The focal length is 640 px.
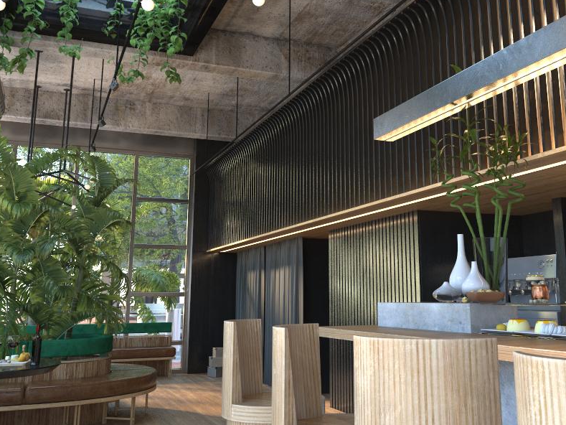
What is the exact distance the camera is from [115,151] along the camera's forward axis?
443 inches

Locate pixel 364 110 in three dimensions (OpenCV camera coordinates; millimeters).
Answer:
(760, -959, 5897)

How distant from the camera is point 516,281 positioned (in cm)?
566

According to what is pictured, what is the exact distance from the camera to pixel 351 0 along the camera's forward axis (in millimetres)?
6842

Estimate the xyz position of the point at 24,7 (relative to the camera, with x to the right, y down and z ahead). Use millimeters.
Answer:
(-2580, -2049, 6410)

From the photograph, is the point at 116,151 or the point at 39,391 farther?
the point at 116,151

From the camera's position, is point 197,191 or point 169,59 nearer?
point 169,59

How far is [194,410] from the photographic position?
295 inches

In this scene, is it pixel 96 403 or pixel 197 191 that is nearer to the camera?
pixel 96 403

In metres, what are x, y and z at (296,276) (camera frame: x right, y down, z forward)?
(0.19, 0.84, 8.58)

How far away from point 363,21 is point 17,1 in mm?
3724

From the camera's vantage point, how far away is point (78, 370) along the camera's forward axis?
6.70 metres

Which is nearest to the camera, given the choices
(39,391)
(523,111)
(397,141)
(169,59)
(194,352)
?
(523,111)

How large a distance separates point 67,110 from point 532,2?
8.20 metres

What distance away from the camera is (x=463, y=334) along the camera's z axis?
3.16m

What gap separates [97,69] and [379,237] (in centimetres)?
508

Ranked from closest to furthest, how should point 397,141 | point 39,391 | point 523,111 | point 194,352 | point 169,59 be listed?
point 523,111
point 397,141
point 39,391
point 169,59
point 194,352

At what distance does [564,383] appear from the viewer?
3.96 ft

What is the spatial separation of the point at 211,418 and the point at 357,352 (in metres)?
5.34

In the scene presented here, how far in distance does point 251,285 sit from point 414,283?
4.89 meters

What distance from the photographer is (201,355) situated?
11187 millimetres

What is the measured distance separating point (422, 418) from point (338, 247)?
5692 mm

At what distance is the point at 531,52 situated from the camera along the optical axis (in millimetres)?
2905
